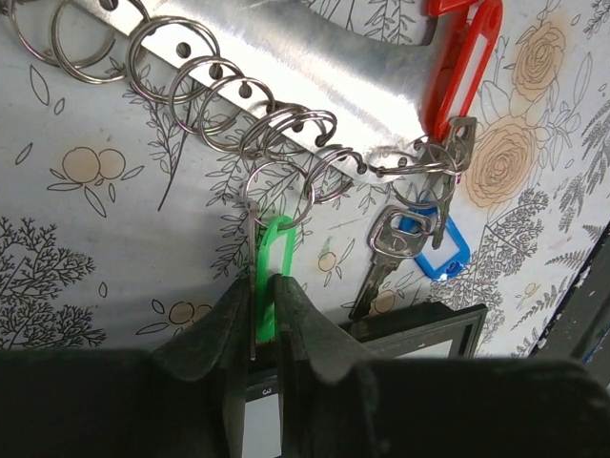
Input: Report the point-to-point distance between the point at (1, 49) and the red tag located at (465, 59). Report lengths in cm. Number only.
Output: 13.6
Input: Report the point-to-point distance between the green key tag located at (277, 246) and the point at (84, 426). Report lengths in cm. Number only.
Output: 11.8
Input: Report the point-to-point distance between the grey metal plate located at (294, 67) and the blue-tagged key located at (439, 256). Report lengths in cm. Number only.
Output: 10.8
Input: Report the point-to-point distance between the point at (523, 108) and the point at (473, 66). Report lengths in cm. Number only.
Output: 4.1
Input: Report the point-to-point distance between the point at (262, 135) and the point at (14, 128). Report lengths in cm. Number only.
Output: 6.8
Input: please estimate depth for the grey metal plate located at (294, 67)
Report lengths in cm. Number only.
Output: 12.4
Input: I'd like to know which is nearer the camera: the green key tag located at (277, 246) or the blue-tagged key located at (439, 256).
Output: green key tag
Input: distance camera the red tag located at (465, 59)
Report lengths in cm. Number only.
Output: 14.2
